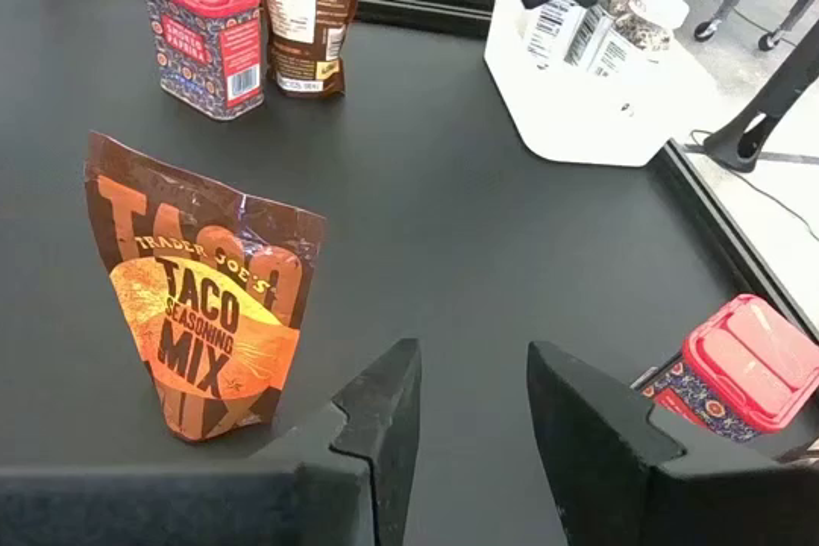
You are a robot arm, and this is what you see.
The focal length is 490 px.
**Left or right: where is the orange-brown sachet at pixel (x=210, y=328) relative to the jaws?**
left

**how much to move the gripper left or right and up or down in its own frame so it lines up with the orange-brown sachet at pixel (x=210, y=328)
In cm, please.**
9.1 to the left and 2.6 down

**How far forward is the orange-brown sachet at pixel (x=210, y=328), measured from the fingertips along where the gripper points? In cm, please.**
6.5

